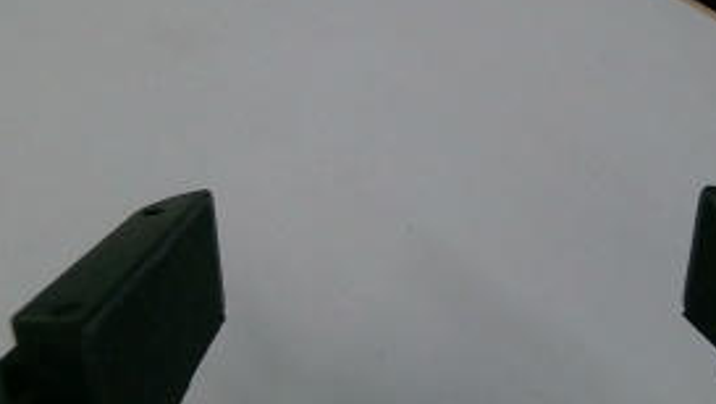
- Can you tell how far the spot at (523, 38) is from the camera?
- Roughly 290 mm.
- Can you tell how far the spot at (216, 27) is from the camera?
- Roughly 244 mm.
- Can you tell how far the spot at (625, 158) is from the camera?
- Roughly 245 mm.
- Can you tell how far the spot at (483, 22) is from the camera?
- Roughly 291 mm.
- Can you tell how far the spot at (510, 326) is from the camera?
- Roughly 181 mm.
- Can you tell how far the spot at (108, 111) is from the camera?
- Roughly 204 mm.
